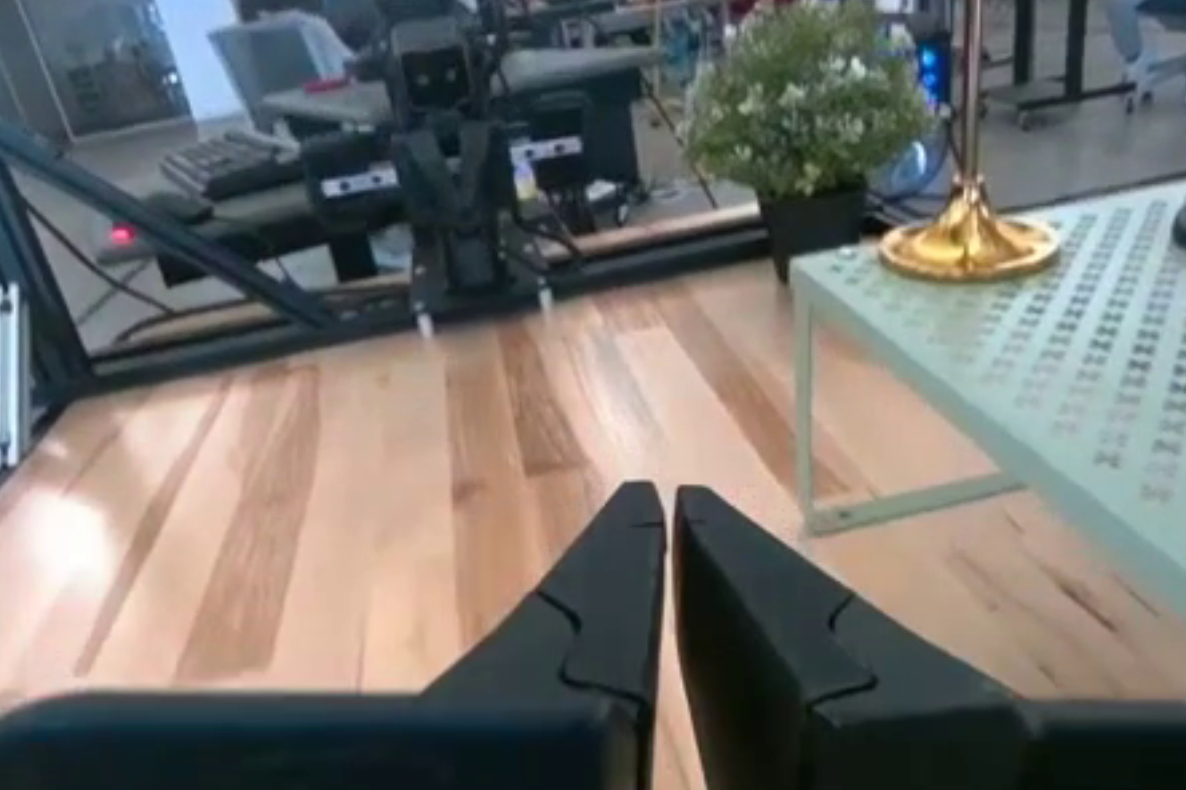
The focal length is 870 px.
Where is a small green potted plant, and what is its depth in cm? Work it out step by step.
Location: (807, 103)
Endpoints: (732, 180), (906, 51)
Apparent span = sqrt((906 - 732)^2 + (180 - 51)^2) = 217 px
Real span ≈ 15.1 cm
Depth = focal length * real span / apparent span = 870 * 15.1 / 217 = 60.5 cm
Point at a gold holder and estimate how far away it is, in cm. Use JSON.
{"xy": [967, 247], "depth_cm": 32.0}
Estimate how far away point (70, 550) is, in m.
0.503
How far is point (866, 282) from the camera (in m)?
0.331
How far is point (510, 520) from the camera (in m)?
0.461
